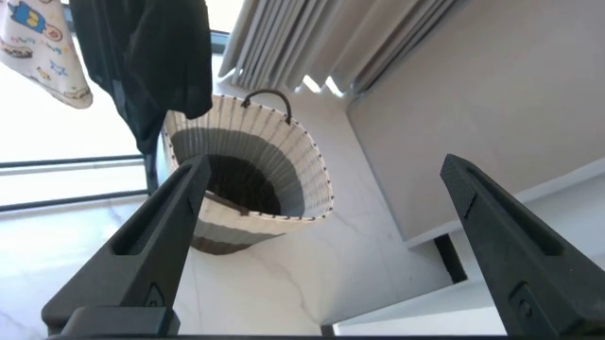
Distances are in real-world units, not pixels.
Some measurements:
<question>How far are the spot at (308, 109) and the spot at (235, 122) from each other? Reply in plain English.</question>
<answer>roughly 0.73 m</answer>
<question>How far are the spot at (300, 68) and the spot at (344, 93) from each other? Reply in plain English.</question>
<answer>roughly 0.43 m</answer>
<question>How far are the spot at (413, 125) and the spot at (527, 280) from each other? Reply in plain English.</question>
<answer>roughly 1.28 m</answer>
